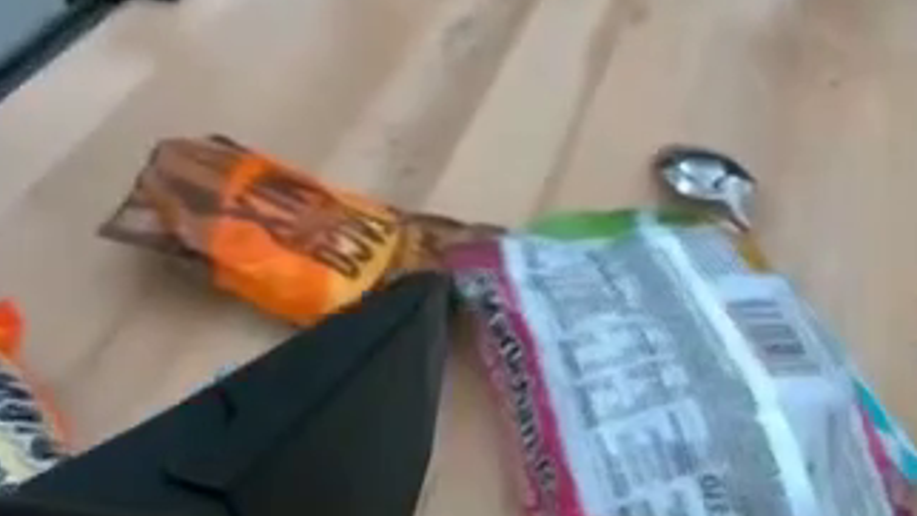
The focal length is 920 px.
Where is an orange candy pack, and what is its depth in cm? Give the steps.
Position in the image: (260, 232)
Opposite edges: (267, 314), (314, 179)
Apparent size = sqrt((314 - 267)^2 + (314 - 179)^2) = 143 px
Actual size: about 5.2 cm
Distance from the camera = focal length * actual size / apparent size = 920 * 5.2 / 143 = 33.5 cm
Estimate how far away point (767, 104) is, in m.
0.452
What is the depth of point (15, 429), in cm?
23.4
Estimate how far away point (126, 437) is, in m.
0.066
